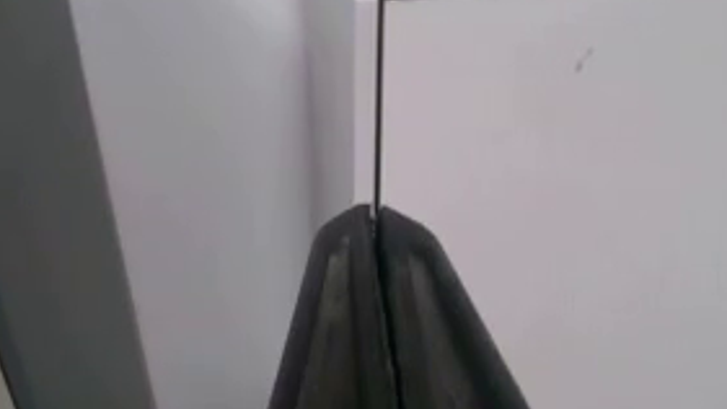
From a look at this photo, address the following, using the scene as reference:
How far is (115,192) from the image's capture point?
23.78 inches

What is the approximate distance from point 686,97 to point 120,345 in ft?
1.332

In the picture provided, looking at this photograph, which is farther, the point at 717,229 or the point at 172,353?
the point at 172,353

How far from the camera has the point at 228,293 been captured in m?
0.675

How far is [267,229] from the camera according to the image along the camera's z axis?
63.9cm

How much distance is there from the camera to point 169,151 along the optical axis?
0.594 meters

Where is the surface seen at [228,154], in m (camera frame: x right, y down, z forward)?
(-0.096, -0.035, 0.601)

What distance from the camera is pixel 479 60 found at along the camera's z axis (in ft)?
1.143

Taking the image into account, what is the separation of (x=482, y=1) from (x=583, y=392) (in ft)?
0.755

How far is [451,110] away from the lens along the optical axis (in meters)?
0.357

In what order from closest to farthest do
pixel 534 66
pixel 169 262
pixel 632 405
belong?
pixel 534 66 → pixel 632 405 → pixel 169 262

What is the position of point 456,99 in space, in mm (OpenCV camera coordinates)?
(37, -42, 356)

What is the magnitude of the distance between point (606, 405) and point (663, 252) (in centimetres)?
10.7

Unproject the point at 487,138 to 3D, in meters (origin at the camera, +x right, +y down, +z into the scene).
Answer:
(0.052, -0.027, 0.365)

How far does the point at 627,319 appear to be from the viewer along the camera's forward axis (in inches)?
17.00

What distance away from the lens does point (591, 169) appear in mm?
378

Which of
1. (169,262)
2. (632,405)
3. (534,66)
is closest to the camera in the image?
(534,66)

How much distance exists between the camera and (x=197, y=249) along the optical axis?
646mm

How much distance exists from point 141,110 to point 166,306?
0.179 metres

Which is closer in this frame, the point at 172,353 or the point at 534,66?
the point at 534,66

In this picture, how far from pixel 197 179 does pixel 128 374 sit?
154mm

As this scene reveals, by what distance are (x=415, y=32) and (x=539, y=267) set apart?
13.2 cm
